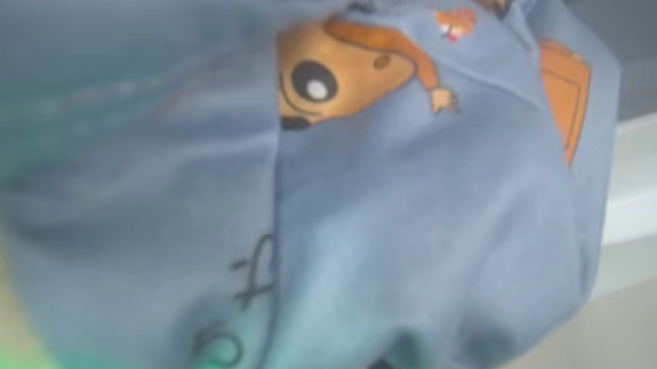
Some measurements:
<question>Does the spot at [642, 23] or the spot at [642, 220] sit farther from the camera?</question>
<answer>spot at [642, 220]</answer>
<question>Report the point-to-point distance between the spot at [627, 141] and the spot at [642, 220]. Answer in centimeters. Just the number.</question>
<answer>5.5</answer>
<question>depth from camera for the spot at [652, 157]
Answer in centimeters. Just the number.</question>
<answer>12.6</answer>
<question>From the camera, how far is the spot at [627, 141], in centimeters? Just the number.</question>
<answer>11.9</answer>
